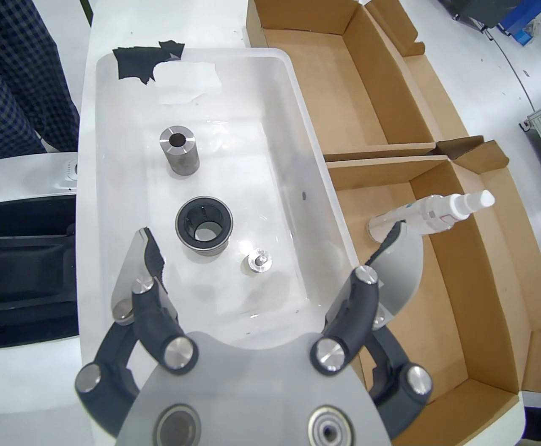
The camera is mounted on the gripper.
Q: Tell me: the spot at (69,368) or the spray bottle at (439,206), which is nearer the camera?
A: the spray bottle at (439,206)
Q: Report the depth value at the spot at (168,42). Measure in centimetres. A rough figure will do. Don't use digits.
A: nineteen centimetres
Q: What's the camera's distance to the spot at (112,5)? Measure in centimetres. A rough figure will do. Don't use digits.
A: thirty-two centimetres
Q: Work out how far the spot at (93,372) is from the camera's viewpoint. Measure in centimetres. A rough figure will do. Don't use digits.
A: six centimetres
Q: In terms of distance from the camera, does the spot at (204,28) exceed the spot at (418,378)?
A: yes
Q: Depth to the spot at (80,327), please. Measure in centimetres. A rough figure will do. Don't use digits.
A: twenty centimetres
Q: How distant is the spot at (168,42) from the spray bottle at (439,206)? Measure in centimetres. A rough figure will do. Don't use digits.
A: thirty-one centimetres
Q: Can you measure the spot at (80,327) to the spot at (204,28)? Measure in centimetres. A rough figure will do. Don't use digits.
A: forty-eight centimetres
